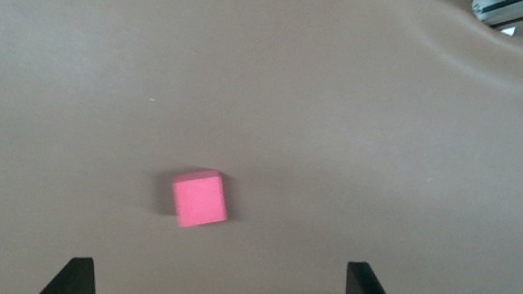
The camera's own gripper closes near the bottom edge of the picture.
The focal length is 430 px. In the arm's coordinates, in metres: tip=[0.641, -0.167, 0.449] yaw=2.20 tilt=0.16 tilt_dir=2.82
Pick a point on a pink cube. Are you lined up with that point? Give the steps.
Pink cube: at (198, 192)
Going straight down, the gripper lands at: (201, 167)
Gap right in the image: about -0.005 m
Gap up in the image: about -0.026 m
Image right, in the arm's axes = (cos(yaw), sin(yaw)) = (cos(2.20), sin(2.20)) = (-0.589, 0.808)
Image up, in the arm's axes = (-sin(yaw), cos(yaw)) = (-0.808, -0.589)
Move = gap right * image right + gap up * image up = -0.005 * (-0.589, 0.808) + (-0.026) * (-0.808, -0.589) = (0.024, 0.011) m
New position = tip + move = (0.641, -0.167) + (0.024, 0.011) = (0.665, -0.156) m
Length of the move = sqrt(0.024^2 + 0.011^2) = 0.026 m
Lined up (within 0.02 m)? 0.026 >= 0.02, so no
